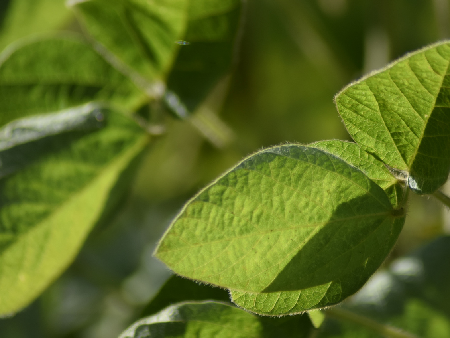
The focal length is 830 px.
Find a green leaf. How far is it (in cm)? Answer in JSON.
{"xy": [285, 231], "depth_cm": 21.9}
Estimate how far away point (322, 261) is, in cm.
22.0
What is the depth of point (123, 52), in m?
0.307
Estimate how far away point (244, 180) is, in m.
0.214
